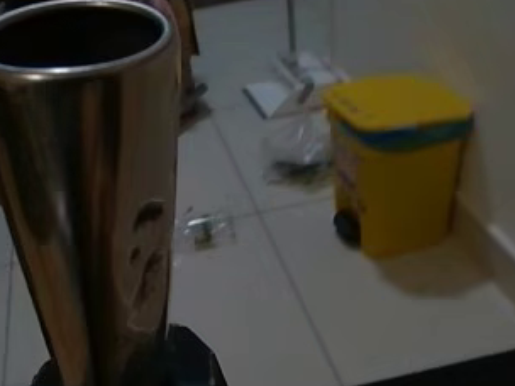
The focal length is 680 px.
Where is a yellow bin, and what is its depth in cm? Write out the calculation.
Position in the image: (400, 127)
Opposite edges: (336, 170), (459, 159)
Size in the image = √((459 - 336)² + (170 - 159)²) = 123 px
True size ≈ 21.7 cm
Distance = focal length · true size / size in the image = 680 · 21.7 / 123 = 120.0 cm
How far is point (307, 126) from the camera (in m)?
1.53
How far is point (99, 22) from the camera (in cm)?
7.4
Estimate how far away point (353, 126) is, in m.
1.14
